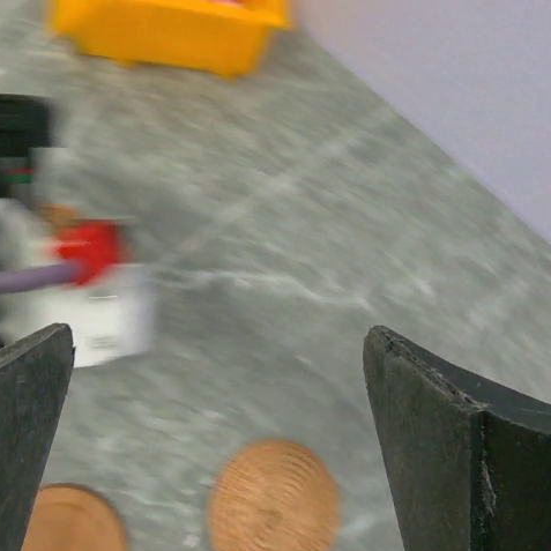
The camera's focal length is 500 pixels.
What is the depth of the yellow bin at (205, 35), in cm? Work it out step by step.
Physical size ≈ 15.5 cm
Opposite edges: (72, 38), (268, 38)
Size in the image = 268 - 72 = 196 px
Depth = focal length × physical size / size in the image = 500 × 15.5 / 196 = 39.5 cm
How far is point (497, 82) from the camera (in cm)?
42.9
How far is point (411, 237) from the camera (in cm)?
46.4
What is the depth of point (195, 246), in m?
0.400
